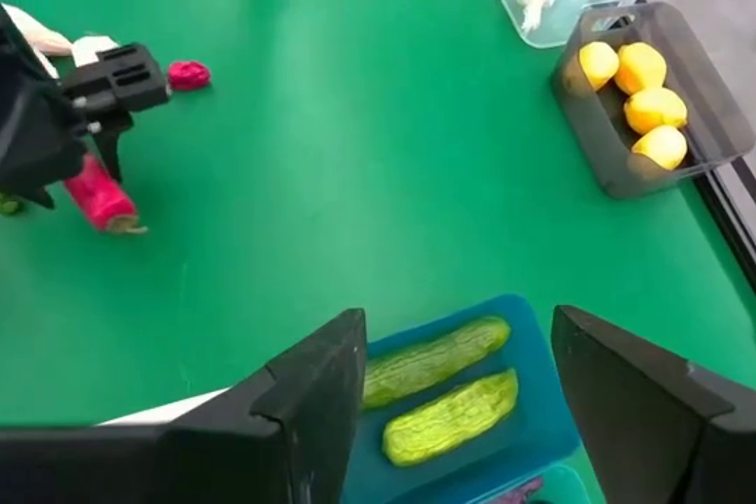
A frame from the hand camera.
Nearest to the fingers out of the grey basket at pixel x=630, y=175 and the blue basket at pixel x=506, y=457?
the blue basket
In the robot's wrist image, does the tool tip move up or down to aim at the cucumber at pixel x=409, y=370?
down
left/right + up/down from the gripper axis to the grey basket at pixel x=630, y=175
right: 0.213m, down: 0.035m
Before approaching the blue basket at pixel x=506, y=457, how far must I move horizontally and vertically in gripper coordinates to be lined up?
right: 0.067m, down: 0.237m
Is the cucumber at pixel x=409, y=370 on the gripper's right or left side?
left
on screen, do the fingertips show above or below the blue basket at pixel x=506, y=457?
above
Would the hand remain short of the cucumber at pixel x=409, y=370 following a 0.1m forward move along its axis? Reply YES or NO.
YES
